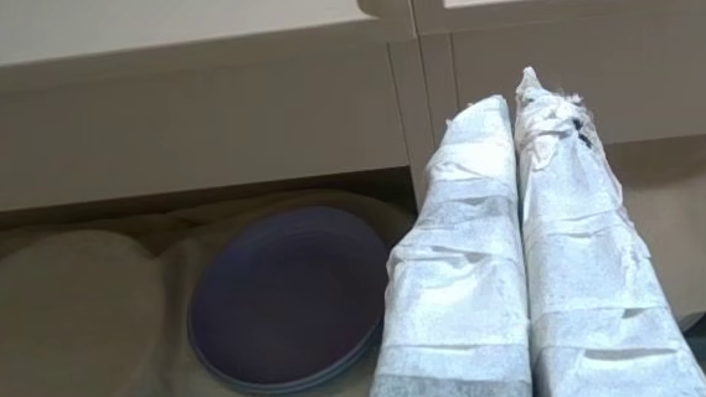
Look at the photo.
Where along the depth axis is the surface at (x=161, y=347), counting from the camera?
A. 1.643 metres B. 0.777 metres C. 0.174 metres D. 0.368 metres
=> B.
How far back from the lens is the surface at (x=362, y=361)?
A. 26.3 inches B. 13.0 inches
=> A.
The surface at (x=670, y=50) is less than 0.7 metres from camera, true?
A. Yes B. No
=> A.
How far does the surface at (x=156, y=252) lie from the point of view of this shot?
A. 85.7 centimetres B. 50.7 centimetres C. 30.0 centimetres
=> A.
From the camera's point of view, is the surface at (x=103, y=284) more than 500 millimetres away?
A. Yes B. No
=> A.
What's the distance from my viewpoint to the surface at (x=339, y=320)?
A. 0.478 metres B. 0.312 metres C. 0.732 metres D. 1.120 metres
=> C.
